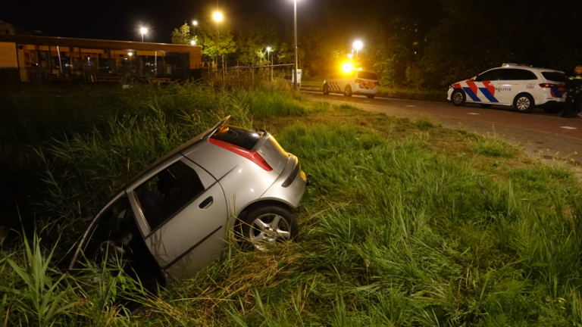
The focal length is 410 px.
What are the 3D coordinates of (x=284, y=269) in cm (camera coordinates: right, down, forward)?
(-6, 95, 369)

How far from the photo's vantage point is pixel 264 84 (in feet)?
47.2

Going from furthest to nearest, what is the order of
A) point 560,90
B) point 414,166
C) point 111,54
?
point 111,54 → point 560,90 → point 414,166

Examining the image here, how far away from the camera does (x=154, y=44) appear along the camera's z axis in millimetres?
25141

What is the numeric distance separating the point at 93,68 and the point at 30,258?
78.3ft

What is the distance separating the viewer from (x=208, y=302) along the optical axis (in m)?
3.46

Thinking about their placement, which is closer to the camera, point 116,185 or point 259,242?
point 259,242

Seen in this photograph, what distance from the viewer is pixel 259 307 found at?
2.97 metres

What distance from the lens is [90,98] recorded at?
11.3 meters

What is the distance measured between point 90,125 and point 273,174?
665 cm

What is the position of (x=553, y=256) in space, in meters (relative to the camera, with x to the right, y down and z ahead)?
(1.91, 0.68, 2.98)

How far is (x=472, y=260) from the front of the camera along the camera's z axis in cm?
316

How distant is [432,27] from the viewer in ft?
87.0

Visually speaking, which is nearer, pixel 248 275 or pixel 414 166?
pixel 248 275

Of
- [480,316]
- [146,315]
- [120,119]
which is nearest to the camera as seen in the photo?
[480,316]

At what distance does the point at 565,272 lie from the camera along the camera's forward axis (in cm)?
286

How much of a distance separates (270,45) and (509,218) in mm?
51464

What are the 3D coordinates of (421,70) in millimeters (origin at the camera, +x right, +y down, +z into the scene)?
(7968, -5704, 24953)

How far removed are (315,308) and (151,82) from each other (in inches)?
393

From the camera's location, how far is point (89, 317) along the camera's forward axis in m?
2.77

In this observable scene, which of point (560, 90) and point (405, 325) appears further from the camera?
point (560, 90)

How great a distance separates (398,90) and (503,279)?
23.7 m

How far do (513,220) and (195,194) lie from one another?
10.1 ft
